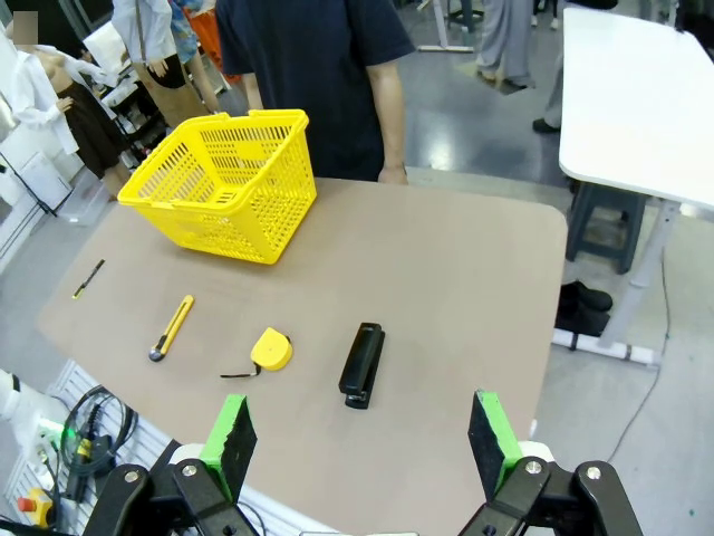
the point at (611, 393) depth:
124.3 centimeters
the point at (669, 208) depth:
73.6 centimeters
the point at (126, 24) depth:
148.0 centimeters
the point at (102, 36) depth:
250.4 centimeters
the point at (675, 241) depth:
149.1 centimeters
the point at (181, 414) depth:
59.9 centimeters
